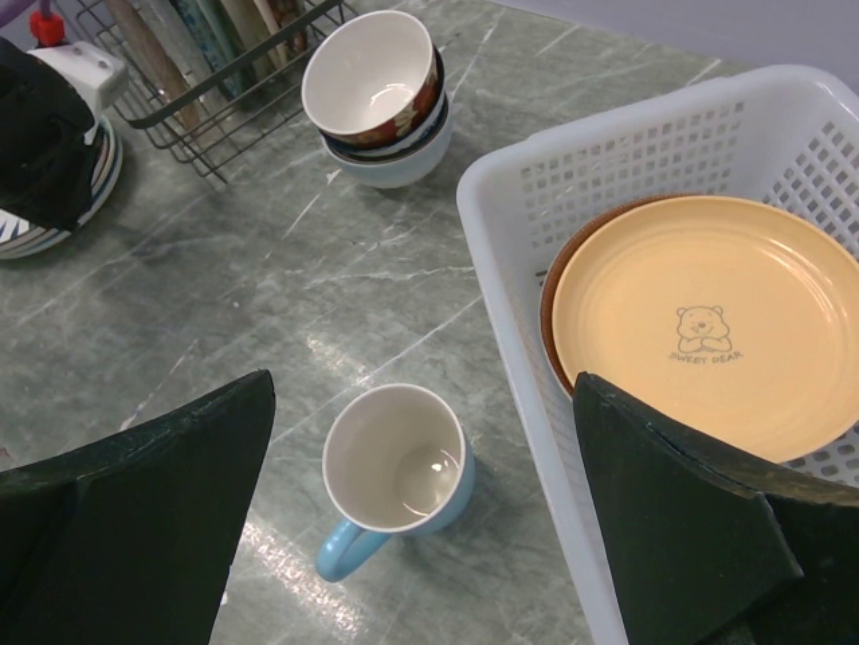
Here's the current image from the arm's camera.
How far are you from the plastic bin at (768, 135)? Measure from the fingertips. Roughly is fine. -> Roughly 36 centimeters.
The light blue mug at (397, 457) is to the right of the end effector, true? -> Nope.
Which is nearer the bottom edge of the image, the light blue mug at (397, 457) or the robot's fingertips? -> The light blue mug at (397, 457).
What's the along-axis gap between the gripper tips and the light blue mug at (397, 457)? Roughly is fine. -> Roughly 8 centimeters.
